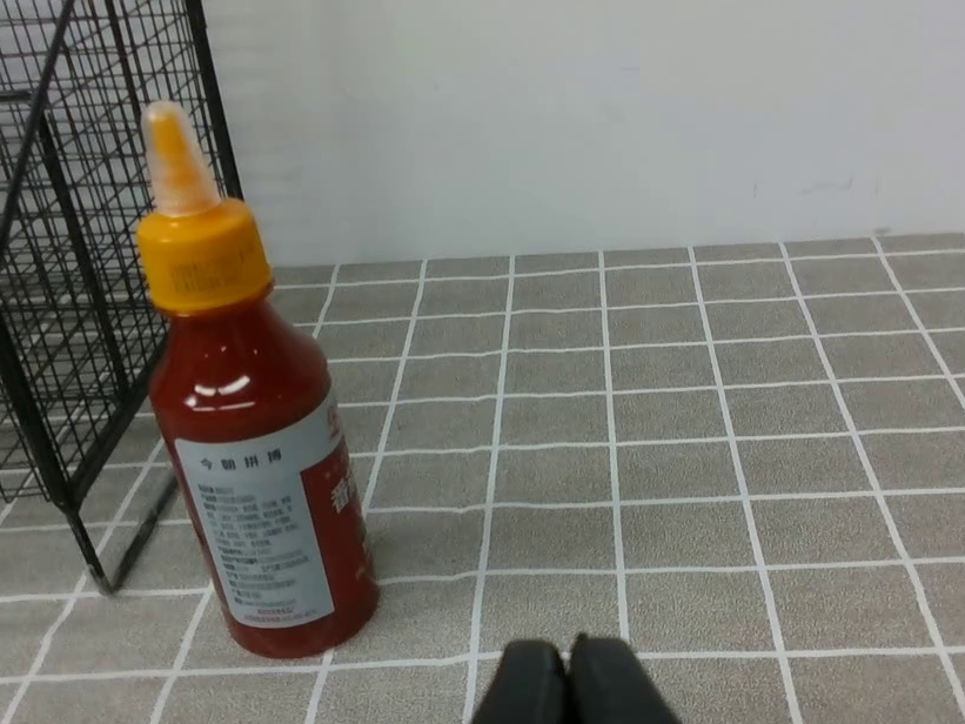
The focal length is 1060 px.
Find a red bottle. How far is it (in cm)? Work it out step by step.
Position in the image: (240, 389)
Opposite edges: (147, 108), (327, 648)
Apparent size = sqrt((327 - 147)^2 + (648 - 108)^2) = 569 px
Physical size ≈ 17.5 cm
Depth = focal length * physical size / apparent size = 1060 * 17.5 / 569 = 32.6 cm
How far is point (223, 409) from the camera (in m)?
0.302
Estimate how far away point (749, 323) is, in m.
0.515
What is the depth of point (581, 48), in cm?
52.9
